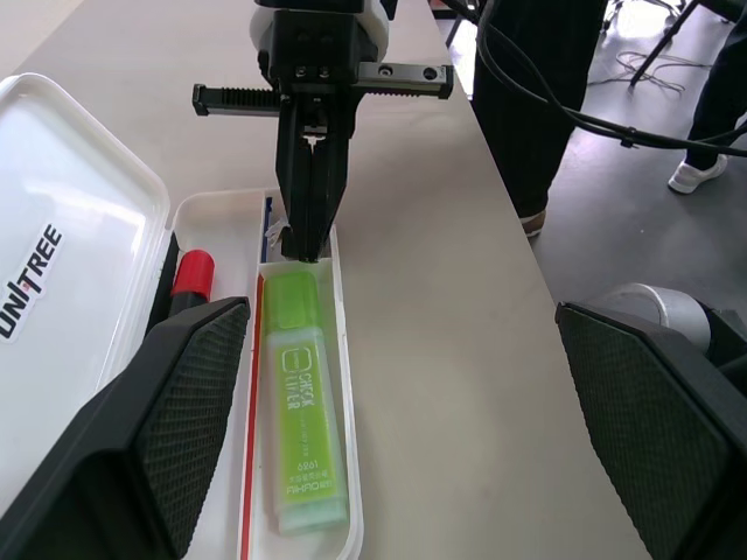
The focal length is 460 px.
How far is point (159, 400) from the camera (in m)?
0.061
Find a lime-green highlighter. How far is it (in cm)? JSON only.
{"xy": [309, 475], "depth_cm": 16.3}
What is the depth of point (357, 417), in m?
0.184
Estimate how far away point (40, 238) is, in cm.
16.8
